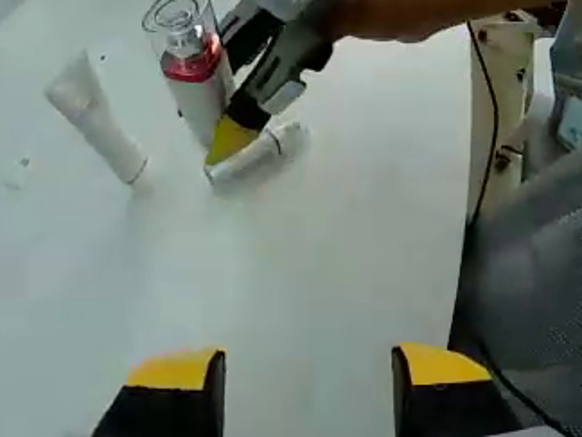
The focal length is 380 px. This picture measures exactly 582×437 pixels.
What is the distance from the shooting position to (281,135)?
0.408 metres

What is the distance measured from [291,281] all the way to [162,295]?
0.130 metres

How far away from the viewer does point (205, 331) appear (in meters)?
0.339

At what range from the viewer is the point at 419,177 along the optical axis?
0.391 m

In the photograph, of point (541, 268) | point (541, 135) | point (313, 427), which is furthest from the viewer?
point (541, 135)

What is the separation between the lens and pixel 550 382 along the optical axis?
0.737ft

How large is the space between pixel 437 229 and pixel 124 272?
326 millimetres

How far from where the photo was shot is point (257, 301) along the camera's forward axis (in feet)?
1.144

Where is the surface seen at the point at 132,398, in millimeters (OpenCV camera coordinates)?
(-40, 46, 83)

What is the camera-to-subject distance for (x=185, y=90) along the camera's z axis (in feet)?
0.825

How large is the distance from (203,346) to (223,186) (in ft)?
0.565

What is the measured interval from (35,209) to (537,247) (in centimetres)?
57.1

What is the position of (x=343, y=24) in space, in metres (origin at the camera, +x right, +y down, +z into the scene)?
(0.036, -0.132, 0.233)

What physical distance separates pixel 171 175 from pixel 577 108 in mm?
984

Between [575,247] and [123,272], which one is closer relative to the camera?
[575,247]

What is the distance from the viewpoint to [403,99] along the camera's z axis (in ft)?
1.456

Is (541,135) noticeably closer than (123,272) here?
No

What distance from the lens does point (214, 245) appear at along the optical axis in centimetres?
37.8

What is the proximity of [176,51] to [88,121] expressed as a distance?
13.4 cm

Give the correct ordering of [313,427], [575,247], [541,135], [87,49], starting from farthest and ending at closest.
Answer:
[541,135]
[87,49]
[313,427]
[575,247]

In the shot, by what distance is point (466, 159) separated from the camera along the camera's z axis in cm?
39.6

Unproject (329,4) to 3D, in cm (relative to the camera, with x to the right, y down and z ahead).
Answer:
(2.5, -14.1, 22.3)

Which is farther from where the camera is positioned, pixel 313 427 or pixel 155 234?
pixel 155 234
